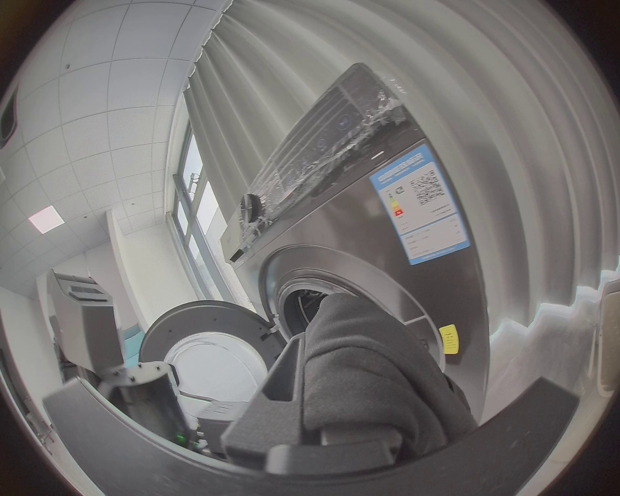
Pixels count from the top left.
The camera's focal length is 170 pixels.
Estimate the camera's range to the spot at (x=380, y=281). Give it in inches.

8.2 inches.

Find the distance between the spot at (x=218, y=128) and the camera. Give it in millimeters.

953 millimeters.

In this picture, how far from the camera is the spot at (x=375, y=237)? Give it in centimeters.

18.9 centimeters.

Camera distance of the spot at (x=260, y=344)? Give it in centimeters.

42.2 centimeters.

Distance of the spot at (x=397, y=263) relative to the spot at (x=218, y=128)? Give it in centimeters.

139.3 centimeters.

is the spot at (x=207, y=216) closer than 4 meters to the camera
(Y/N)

Y.

